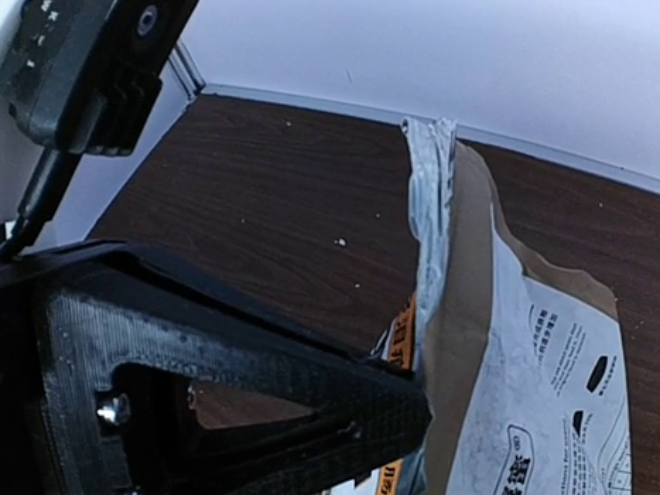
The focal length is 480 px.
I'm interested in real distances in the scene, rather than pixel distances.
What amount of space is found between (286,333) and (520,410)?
90 millimetres

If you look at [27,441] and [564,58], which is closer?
[27,441]

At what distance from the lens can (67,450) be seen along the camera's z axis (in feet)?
0.25

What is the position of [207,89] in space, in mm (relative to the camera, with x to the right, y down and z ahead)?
(-202, -254, 735)

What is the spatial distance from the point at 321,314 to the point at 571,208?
10.96 inches

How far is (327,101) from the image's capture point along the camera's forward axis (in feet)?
2.09

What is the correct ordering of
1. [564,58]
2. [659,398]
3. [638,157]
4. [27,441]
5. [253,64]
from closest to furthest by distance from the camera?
[27,441] < [659,398] < [564,58] < [638,157] < [253,64]

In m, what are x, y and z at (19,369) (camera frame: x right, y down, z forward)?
(-0.054, 0.020, 0.069)

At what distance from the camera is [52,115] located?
0.08m

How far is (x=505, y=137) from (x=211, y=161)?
377mm

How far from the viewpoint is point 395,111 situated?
0.59m

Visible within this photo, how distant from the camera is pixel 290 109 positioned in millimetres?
645

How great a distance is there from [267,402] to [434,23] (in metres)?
0.41

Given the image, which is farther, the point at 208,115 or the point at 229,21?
the point at 208,115

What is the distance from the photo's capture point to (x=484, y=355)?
136 mm

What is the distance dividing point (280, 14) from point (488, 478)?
577 mm

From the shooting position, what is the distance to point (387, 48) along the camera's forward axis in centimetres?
52.3

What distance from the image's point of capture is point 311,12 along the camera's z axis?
1.745ft

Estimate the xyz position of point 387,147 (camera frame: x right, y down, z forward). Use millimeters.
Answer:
(68, -119, 559)

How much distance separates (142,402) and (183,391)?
0.02 meters

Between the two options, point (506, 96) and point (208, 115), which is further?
point (208, 115)

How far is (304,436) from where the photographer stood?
10.1 cm

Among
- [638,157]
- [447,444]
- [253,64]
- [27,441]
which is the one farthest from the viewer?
[253,64]
